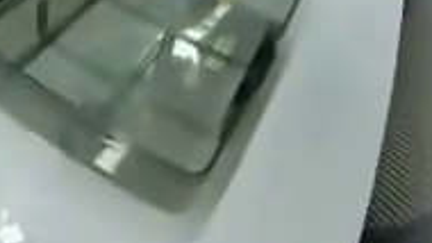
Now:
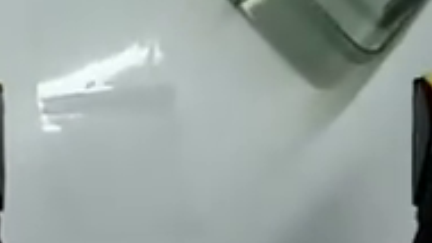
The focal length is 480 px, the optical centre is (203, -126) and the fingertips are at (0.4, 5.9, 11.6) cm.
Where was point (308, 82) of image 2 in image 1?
[161, 210]
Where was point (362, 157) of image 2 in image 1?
out of view
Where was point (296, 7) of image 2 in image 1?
[129, 146]
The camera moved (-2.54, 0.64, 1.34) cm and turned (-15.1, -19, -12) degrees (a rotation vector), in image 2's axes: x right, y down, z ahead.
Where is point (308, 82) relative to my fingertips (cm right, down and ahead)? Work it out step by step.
Match in image 1: (161, 210)
Lens distortion: too large to triangulate
Depth by eye ≈ 18.6 cm
Right of the camera ≈ 4.4 cm
Down from the camera ≈ 8.8 cm
From the fingertips = (right, down, depth) − fingertips = (4.4, 8.8, 18.6) − (0.4, 5.9, 11.6) = (4.0, 2.9, 7.0) cm
Is that point where the fingertips would close? no
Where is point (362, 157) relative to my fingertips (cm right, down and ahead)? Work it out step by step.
Match in image 1: out of view, so can't triangulate
Depth by eye ≈ 16.6 cm
Right of the camera ≈ 6.6 cm
Down from the camera ≈ 11.8 cm
From the fingertips = (right, down, depth) − fingertips = (6.6, 11.8, 16.6) − (0.4, 5.9, 11.6) = (6.2, 5.9, 5.0) cm
Is that point where the fingertips would close? no
